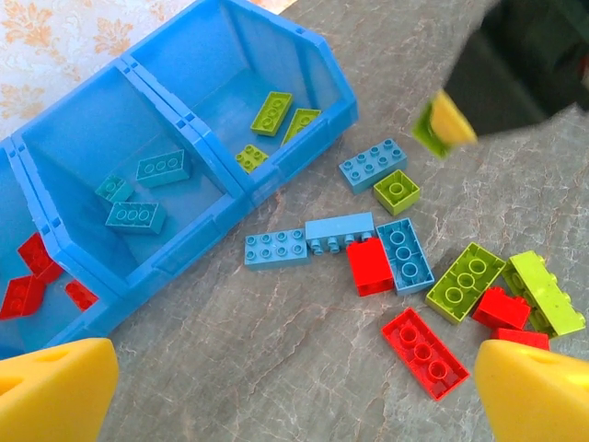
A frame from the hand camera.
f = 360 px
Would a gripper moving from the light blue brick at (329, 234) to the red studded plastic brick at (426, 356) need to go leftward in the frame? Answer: No
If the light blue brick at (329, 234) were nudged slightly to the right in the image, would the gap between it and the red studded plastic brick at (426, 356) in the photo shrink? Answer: Yes
